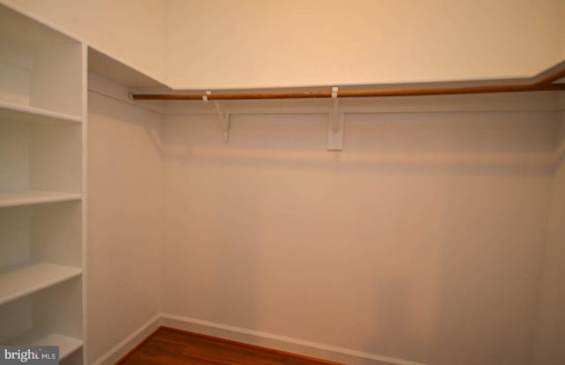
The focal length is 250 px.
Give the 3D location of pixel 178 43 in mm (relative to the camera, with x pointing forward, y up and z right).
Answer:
(1980, 1098, -822)

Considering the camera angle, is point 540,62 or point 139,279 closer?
point 540,62

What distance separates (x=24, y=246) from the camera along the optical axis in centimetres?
119

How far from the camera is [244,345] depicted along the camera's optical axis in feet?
6.41

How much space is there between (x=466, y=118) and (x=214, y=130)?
5.73 ft

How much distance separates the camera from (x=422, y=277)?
1.67 m

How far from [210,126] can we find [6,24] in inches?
45.4

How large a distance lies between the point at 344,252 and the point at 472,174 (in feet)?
3.13

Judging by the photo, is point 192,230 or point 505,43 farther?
point 192,230

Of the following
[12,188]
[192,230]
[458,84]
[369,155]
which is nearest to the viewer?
[12,188]

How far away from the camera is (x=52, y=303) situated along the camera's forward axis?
1.18 meters

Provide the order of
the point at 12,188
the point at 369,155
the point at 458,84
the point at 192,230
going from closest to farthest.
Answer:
the point at 12,188 < the point at 458,84 < the point at 369,155 < the point at 192,230

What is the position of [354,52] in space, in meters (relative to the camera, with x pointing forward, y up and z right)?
(1.70, 0.88, 0.49)

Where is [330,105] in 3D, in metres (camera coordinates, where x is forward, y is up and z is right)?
(1.73, 0.53, 0.33)

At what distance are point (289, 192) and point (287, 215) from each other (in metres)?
0.17

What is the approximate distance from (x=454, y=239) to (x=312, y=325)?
1145 millimetres

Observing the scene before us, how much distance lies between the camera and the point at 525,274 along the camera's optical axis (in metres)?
1.52

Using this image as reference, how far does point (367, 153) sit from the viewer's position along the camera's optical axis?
5.66 feet

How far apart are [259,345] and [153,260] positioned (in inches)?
42.9

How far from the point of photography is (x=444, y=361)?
1.65 metres

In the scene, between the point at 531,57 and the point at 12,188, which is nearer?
the point at 12,188

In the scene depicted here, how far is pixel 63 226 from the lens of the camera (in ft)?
3.80

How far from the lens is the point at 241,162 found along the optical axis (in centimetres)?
193
